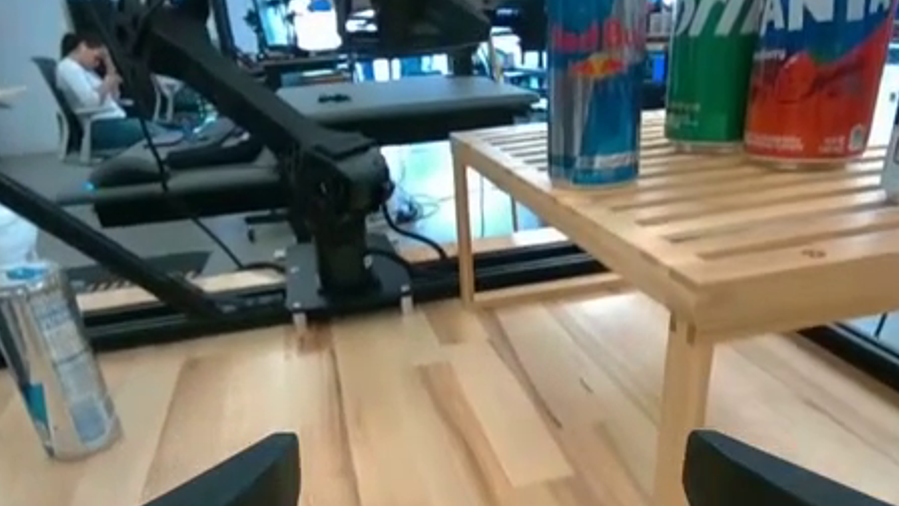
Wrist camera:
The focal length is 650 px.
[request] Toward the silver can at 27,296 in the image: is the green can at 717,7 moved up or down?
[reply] down
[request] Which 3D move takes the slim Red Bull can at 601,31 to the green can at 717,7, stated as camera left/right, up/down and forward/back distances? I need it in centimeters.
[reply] 8.5 cm to the right / 4.3 cm up / 5.7 cm forward
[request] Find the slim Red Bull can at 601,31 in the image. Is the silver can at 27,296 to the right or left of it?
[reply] left
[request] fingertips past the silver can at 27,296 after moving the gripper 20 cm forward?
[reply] no
